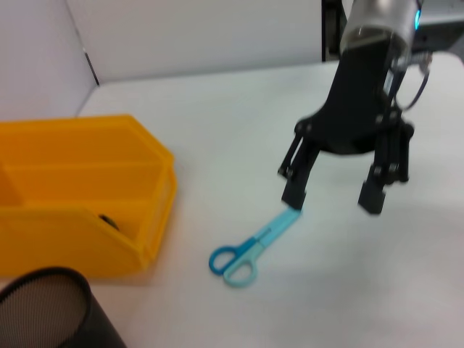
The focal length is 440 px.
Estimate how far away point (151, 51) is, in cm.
74.8
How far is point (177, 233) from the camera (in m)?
0.489
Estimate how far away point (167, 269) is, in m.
0.454
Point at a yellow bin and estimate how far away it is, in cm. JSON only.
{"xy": [71, 172], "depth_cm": 51.3}
